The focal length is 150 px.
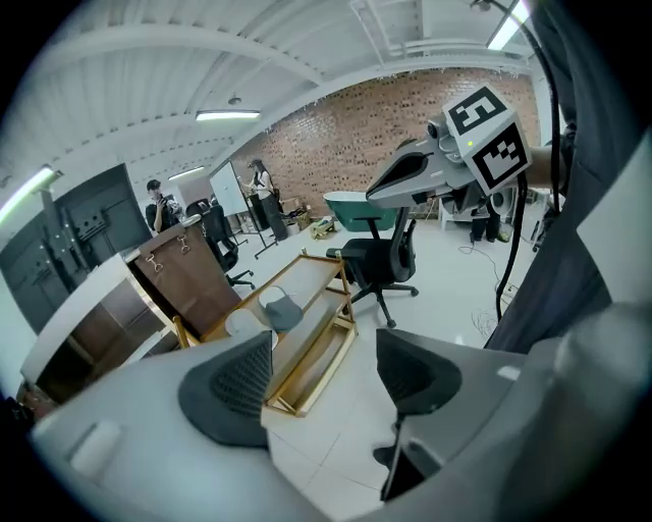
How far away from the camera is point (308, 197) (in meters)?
3.18

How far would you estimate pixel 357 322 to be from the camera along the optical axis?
3.701 feet

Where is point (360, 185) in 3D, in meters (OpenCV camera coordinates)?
(0.623, -1.326, 2.566)

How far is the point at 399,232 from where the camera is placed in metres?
0.71

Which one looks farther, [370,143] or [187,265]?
[370,143]

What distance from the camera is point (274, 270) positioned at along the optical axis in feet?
6.97

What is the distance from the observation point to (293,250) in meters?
2.53

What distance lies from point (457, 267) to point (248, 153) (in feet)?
15.71

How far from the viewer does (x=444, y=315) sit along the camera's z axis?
941 millimetres

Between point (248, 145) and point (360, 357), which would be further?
point (248, 145)

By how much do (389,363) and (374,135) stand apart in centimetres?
292.0

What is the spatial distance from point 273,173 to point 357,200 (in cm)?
229.5

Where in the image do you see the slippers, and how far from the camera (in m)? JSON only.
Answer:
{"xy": [273, 307], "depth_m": 0.488}

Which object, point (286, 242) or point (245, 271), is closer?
point (245, 271)

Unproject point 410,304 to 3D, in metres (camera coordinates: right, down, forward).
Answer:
(0.683, 0.366, 1.125)

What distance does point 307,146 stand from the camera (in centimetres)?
258.5

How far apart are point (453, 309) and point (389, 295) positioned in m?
0.54

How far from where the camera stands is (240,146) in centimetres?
323.7
